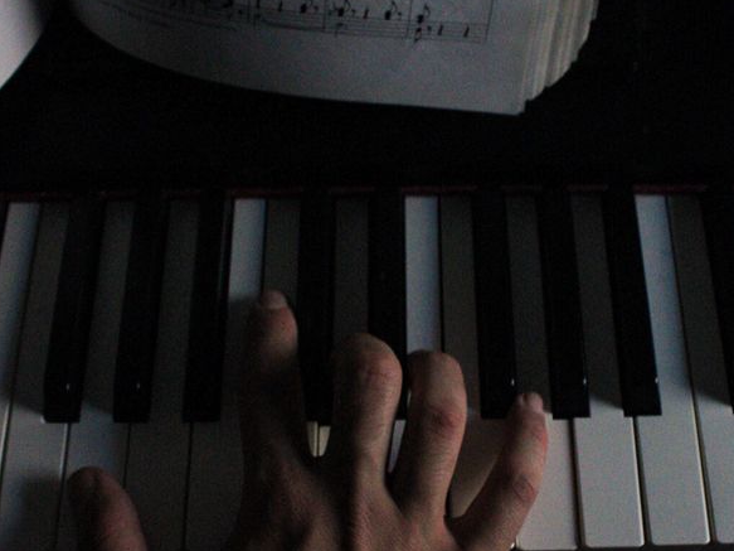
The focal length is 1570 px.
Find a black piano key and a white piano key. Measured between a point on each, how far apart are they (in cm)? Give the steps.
Black piano key: pixel (316, 304), depth ≈ 58.9 cm
White piano key: pixel (606, 412), depth ≈ 57.9 cm
Gap across the image ≈ 11.5 cm
Depth gap = 58.9 − 57.9 = 1.0 cm
Total distance = √(gap across the image² + depth gap²) = √(11.5² + 1.0²) = 11.5 cm
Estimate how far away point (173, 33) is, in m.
0.585
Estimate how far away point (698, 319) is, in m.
0.594
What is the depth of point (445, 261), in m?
0.602
